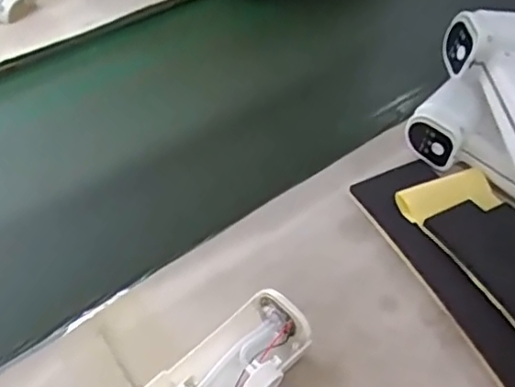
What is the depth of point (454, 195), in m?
0.573
